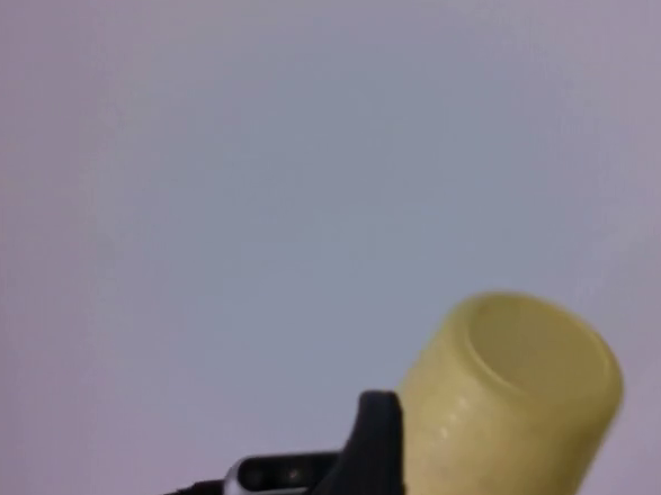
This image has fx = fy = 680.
the spot at pixel (x=98, y=72) / the spot at pixel (x=300, y=252) distance (centimetres): 16.6
the spot at pixel (x=228, y=219) / the spot at pixel (x=355, y=471) distance (centimetres): 33.7
the spot at pixel (x=110, y=21) / the spot at pixel (x=271, y=153) distance (centimetres): 12.6
the spot at pixel (x=257, y=234) observed depth (centimetres): 41.6
the spot at pixel (x=300, y=252) camera distance (centimetres): 41.3
